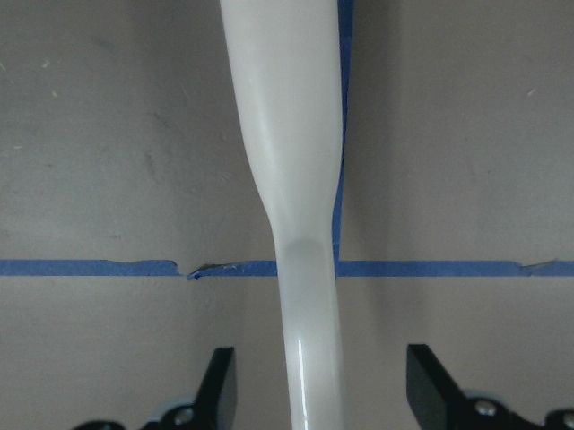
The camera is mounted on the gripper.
The spot at 99,21 appears at a camera distance of 183mm.
From where the picture was taken, the spot at 94,133 is about 201mm away.
The straight-line distance between the spot at 208,43 and the spot at 198,134 is 42mm.
Between the spot at 208,43 and the spot at 153,208, the lens is nearest to the spot at 208,43.
